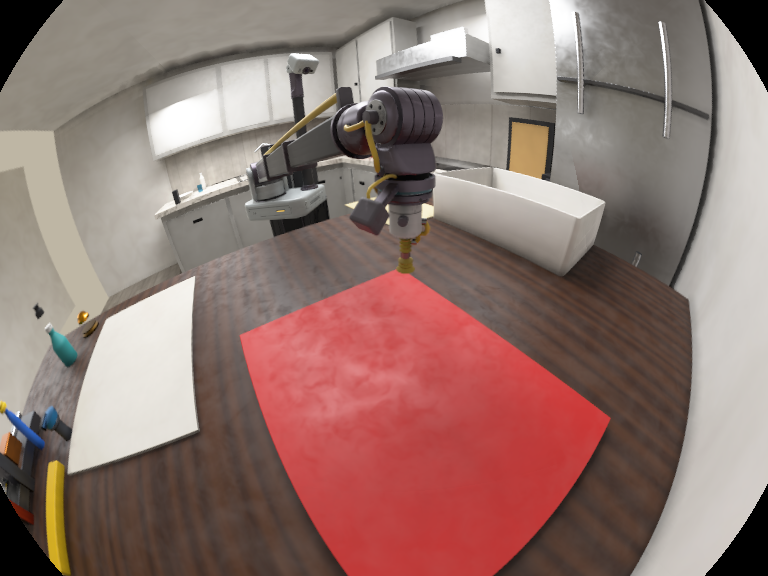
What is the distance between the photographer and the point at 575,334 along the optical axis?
0.434 meters

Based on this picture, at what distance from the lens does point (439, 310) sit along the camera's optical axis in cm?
49.4

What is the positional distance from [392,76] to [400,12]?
1147 millimetres

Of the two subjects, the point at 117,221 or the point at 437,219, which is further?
the point at 117,221

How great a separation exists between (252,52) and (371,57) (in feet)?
5.868

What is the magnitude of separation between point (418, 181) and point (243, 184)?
3.071m

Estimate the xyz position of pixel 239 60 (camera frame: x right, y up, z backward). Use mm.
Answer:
(-1843, 2902, -2029)

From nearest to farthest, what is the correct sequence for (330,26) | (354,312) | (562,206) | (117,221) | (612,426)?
(612,426), (354,312), (562,206), (330,26), (117,221)

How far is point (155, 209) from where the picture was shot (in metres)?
2.530

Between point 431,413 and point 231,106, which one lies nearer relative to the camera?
point 431,413

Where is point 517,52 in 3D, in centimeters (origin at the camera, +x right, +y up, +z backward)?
(91.2, 160.9, -108.1)

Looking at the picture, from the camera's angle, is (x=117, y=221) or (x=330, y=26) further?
(x=117, y=221)

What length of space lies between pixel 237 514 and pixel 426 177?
1.581 ft

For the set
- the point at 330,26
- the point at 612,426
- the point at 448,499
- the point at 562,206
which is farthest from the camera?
the point at 330,26

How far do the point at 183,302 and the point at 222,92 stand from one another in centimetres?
329.5

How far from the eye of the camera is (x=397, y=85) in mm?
2167

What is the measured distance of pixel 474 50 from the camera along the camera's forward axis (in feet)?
4.011

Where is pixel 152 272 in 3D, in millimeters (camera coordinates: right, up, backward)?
(-3523, 236, -2841)

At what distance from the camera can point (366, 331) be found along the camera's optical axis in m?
0.459

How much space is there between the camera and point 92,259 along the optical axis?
6.779ft

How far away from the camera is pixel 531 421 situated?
0.938ft

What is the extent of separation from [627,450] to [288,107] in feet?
13.318

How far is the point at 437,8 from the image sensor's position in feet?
5.190
